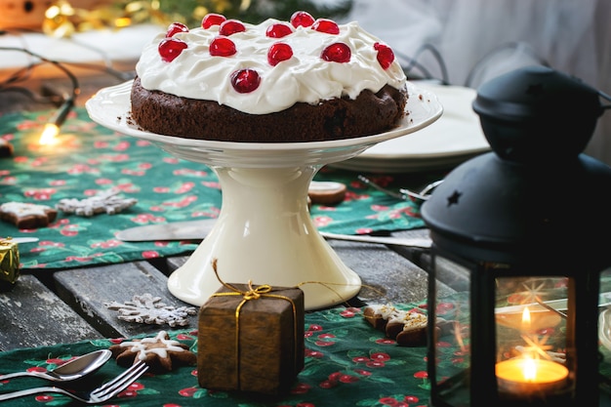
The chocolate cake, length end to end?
7.8 in
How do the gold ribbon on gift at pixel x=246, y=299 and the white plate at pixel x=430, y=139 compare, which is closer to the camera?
The gold ribbon on gift
